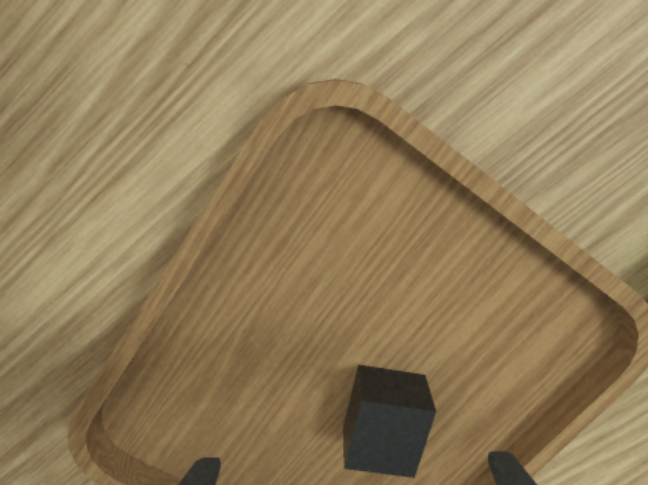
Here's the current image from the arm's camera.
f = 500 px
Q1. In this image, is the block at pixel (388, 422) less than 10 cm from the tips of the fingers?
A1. yes

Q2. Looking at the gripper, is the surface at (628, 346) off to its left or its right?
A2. right

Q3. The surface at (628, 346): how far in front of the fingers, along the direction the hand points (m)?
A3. around 0.075 m

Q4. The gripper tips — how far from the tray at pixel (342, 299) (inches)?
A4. around 3.3 in

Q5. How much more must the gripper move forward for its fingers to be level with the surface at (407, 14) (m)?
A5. around 0.082 m

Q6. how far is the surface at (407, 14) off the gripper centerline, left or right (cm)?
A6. right by 2.0 cm

